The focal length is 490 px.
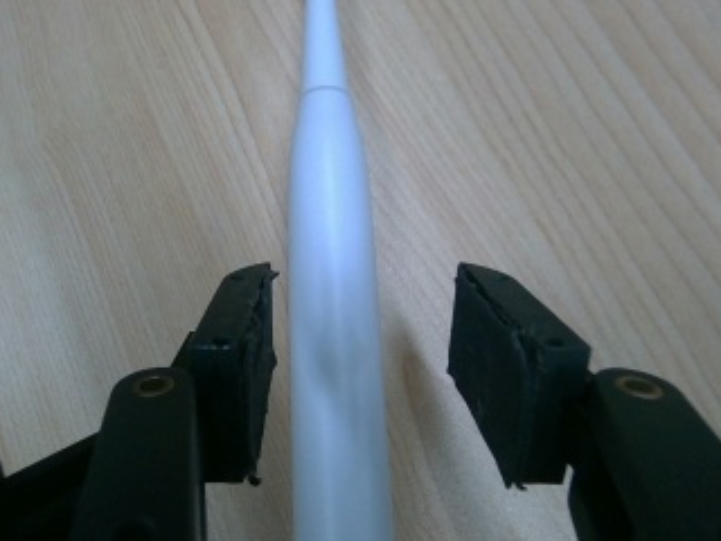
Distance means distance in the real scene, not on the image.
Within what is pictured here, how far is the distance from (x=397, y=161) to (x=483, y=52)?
4.9 cm

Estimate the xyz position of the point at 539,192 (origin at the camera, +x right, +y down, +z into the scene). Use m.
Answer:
(0.055, -0.024, 0.157)

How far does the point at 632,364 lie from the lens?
148mm

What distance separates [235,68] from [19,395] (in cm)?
12.4

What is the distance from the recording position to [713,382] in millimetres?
147

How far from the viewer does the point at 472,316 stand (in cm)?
9.1

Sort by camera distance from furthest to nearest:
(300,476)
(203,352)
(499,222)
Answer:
(499,222), (300,476), (203,352)

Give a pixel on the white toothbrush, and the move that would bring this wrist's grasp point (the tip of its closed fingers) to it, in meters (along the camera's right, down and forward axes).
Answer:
[330,294], offset (-0.008, 0.000, 0.016)

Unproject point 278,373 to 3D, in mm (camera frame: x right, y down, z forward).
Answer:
(-24, 30, 143)

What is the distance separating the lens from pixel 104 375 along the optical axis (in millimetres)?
141

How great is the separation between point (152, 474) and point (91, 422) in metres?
0.11

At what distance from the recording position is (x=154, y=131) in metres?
0.16

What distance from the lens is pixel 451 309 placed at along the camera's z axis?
149 mm

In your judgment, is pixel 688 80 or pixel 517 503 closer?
pixel 517 503

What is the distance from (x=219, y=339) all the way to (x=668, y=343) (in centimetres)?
13.5

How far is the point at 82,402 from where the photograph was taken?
13.9cm

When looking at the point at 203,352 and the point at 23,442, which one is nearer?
the point at 203,352

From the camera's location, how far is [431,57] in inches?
6.53
